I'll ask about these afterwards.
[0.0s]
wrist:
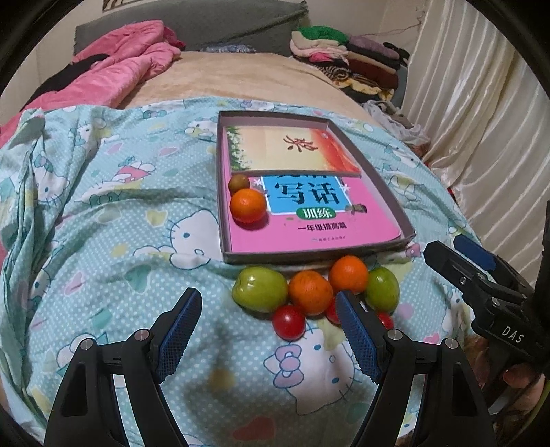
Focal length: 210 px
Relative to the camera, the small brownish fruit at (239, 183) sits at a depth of 0.229 metres.
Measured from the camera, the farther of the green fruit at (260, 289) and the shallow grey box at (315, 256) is the shallow grey box.
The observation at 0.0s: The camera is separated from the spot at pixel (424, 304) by 0.196 metres.
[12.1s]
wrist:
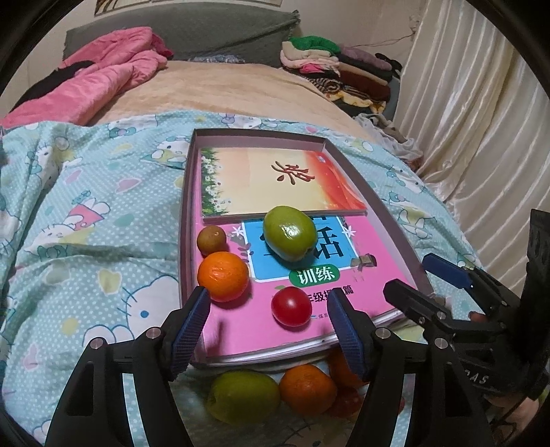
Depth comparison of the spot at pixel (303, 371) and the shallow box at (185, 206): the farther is the shallow box at (185, 206).
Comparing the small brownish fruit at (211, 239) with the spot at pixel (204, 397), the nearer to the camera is the spot at pixel (204, 397).
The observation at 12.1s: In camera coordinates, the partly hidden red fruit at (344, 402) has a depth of 0.111 metres.
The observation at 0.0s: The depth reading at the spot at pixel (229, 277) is 0.181 metres.
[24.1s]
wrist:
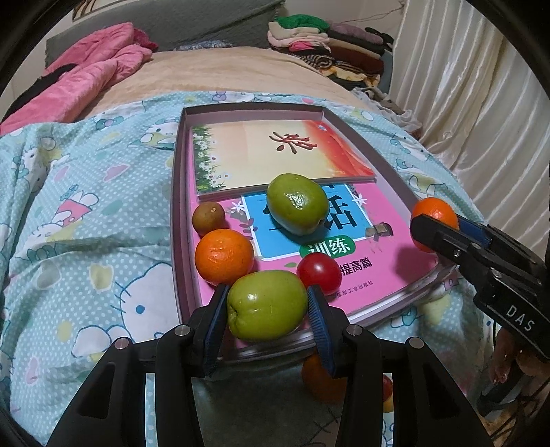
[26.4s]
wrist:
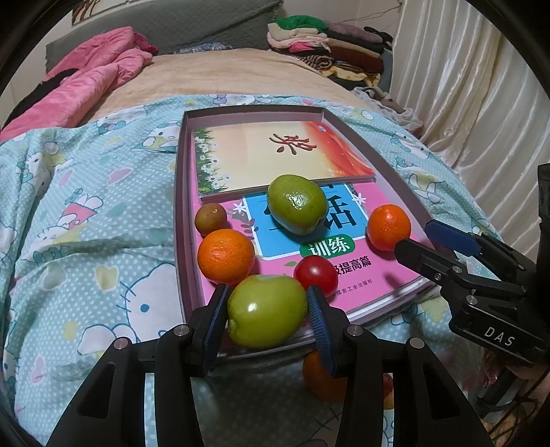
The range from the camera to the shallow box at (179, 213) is 0.144 metres.
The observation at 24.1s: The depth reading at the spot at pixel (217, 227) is 0.145 metres.
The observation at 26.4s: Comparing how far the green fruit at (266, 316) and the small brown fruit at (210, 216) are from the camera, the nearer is the green fruit.
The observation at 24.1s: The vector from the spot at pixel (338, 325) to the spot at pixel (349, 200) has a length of 0.154 metres.
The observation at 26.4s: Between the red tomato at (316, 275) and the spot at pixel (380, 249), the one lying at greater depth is the spot at pixel (380, 249).
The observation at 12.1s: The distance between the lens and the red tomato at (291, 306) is 0.141 metres.
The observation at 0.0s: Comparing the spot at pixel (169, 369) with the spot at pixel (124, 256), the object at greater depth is the spot at pixel (124, 256).
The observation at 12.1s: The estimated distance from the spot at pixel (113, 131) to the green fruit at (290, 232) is 0.353 metres.
